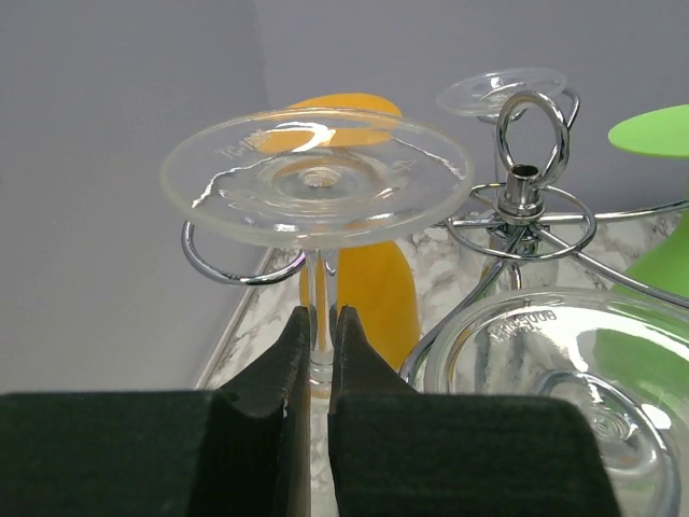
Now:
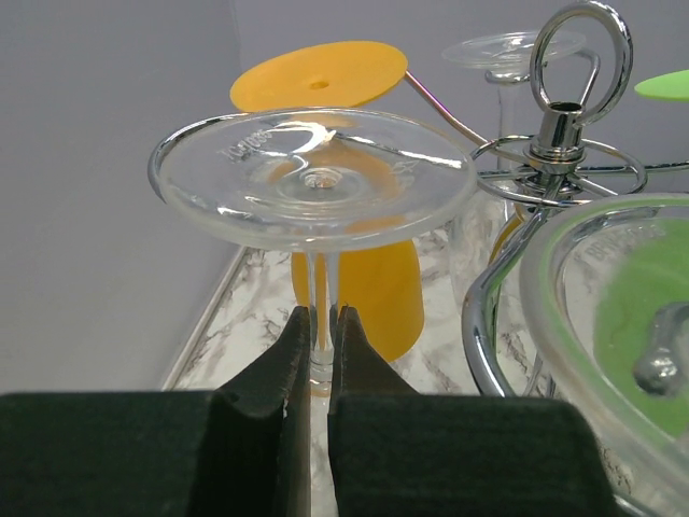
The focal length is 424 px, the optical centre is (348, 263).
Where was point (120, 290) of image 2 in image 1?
[158, 297]
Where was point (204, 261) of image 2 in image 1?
[232, 266]
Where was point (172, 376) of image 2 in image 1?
[205, 375]
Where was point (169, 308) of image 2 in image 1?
[201, 312]
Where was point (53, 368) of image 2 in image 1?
[103, 368]
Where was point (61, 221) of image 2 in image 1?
[108, 238]
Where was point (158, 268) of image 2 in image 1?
[191, 276]
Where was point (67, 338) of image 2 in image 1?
[114, 341]
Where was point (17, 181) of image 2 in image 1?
[72, 206]
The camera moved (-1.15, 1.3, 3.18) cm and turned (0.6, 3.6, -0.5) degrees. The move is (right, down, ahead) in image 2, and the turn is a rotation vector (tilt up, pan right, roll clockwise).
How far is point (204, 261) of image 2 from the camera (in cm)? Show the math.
Match in image 1: (232, 266)
Lens distortion: small
With the camera's turn undone = (232, 266) rotated by (-0.6, -3.6, 0.5) degrees = (203, 269)
Disparity in y = 269 - 261 = 8 px, too small to triangulate
Estimated depth: about 59.4 cm
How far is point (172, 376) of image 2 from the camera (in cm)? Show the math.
Match in image 1: (205, 375)
Lens distortion: small
With the camera's turn undone = (205, 375) rotated by (-0.6, -3.6, 0.5) degrees = (173, 381)
Disparity in y = 381 - 376 = 5 px, too small to triangulate
Estimated depth: about 48.9 cm
